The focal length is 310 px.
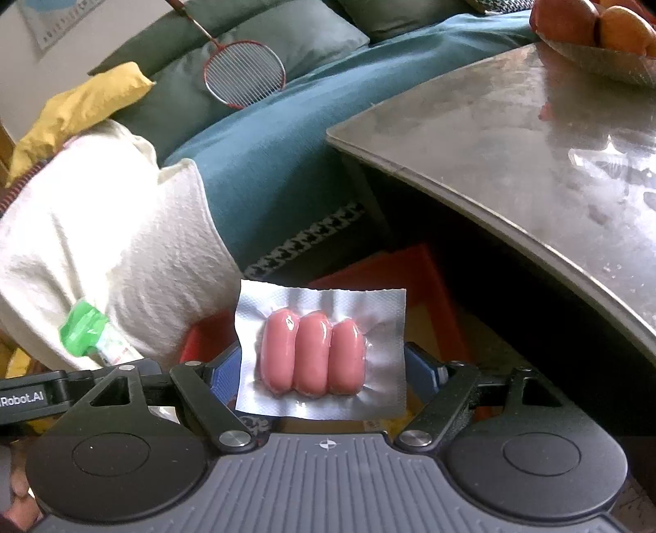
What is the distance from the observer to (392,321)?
0.430 ft

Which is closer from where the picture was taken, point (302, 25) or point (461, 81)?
point (461, 81)

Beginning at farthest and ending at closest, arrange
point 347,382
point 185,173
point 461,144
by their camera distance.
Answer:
point 185,173
point 461,144
point 347,382

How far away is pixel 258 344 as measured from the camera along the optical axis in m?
0.133

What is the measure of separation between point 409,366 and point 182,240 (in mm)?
291

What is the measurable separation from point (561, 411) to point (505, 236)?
0.316ft

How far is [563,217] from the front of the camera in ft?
0.382

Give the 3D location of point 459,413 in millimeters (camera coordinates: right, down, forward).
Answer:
(33, 33, 67)

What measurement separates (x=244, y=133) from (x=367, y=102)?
246mm

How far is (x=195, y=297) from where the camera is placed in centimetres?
33.1

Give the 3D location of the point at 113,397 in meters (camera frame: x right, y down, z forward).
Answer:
(-0.065, 0.035, 0.070)

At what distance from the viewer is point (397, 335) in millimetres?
129

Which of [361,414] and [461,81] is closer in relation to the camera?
[361,414]

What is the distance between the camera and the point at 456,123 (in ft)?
0.710

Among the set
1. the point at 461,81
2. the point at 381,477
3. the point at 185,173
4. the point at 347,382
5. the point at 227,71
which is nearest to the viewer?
the point at 381,477

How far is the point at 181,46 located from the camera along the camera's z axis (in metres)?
0.606

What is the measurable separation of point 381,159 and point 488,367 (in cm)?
20.3

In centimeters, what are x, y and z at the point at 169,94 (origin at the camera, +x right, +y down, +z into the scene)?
(-42.4, -49.2, 61.8)

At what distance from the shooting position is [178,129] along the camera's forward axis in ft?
2.142

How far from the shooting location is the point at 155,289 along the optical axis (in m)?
0.314

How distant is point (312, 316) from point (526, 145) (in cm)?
17.9

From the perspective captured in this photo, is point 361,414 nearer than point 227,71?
Yes

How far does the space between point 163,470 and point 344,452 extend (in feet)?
0.117
